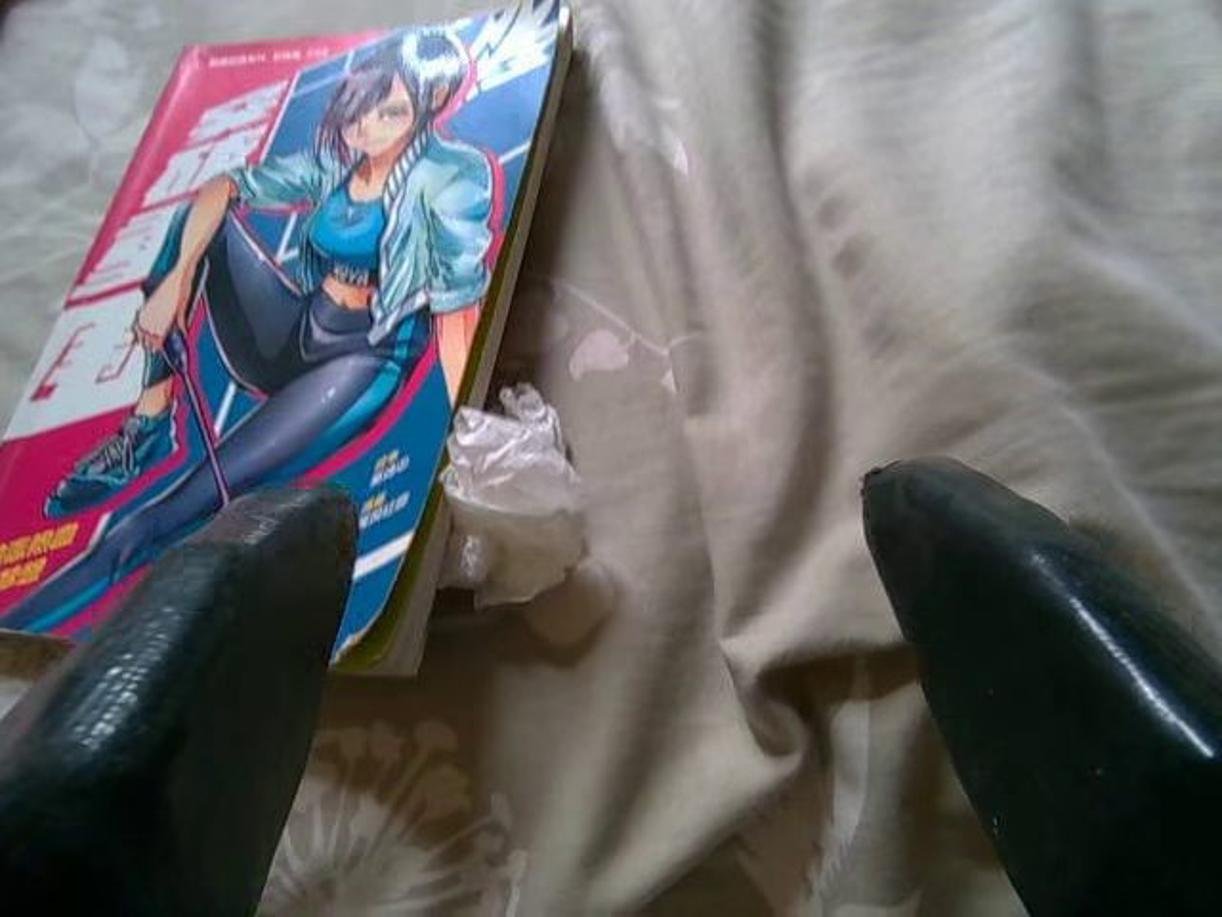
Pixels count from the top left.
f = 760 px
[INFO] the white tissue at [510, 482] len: 0.052 m
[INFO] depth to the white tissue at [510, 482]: 0.173 m
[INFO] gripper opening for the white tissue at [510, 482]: 0.030 m
